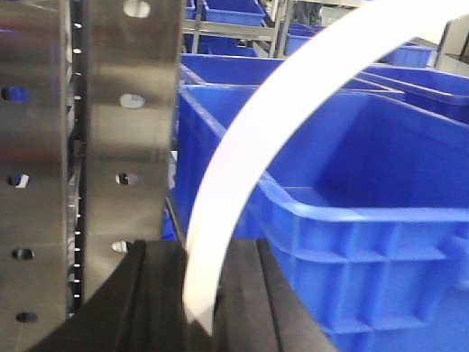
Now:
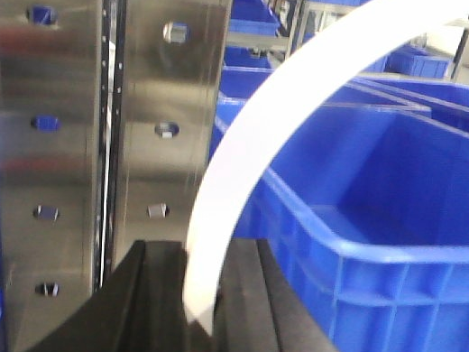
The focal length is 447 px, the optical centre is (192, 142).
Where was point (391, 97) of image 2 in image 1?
[368, 83]
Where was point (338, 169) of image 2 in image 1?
[315, 150]
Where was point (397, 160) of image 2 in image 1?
[370, 140]
